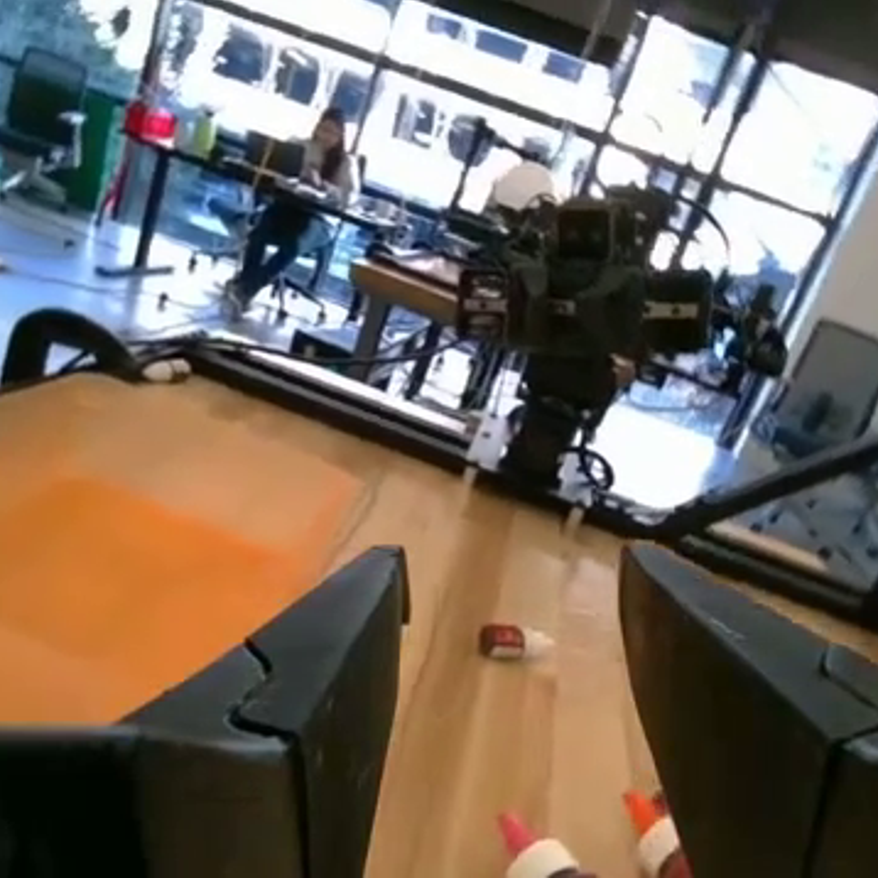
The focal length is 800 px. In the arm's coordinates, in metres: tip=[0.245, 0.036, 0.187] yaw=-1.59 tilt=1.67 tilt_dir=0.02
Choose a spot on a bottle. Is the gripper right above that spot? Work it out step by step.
Bottle: pixel (653, 832)
Where the gripper would land: below the picture
Offset right in the picture ≈ 0.147 m
Offset up in the picture ≈ 0.196 m
Picture right, in the arm's axes = (cos(yaw), sin(yaw)) = (cos(-1.59), sin(-1.59)) = (-0.019, -1.000)
Picture up, in the arm's axes = (-sin(yaw), cos(yaw)) = (1.000, -0.019)
Move = offset right · picture right + offset up · picture up = 0.147 · (-0.019, -1.000) + 0.196 · (1.000, -0.019) = (0.193, -0.151) m
Target = tip + move = (0.245, 0.036) + (0.193, -0.151) = (0.438, -0.115) m
Length of the move = √(0.193² + (-0.151)²) = 0.245 m
Lined up (within 0.02 m)? 0.245 ≥ 0.02, so no
